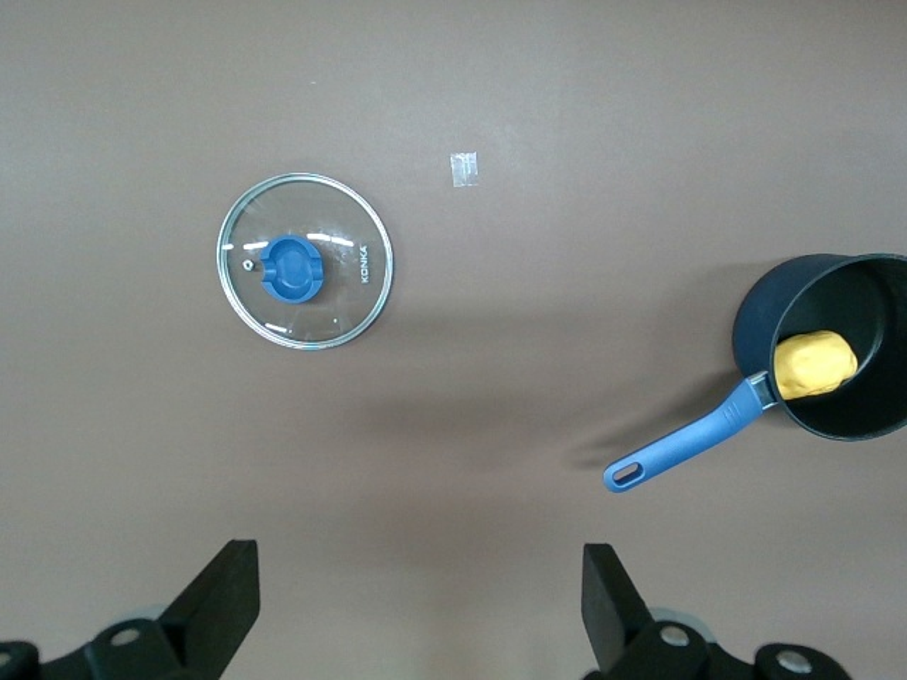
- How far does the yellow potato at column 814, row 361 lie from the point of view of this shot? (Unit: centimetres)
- In this image, the depth of the yellow potato at column 814, row 361 is roughly 51.6 cm.
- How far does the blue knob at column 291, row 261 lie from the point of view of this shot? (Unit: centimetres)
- In this image, the depth of the blue knob at column 291, row 261 is roughly 49.7 cm.
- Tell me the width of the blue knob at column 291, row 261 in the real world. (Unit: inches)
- The span of the blue knob at column 291, row 261 from edge to edge is 2.1 in.
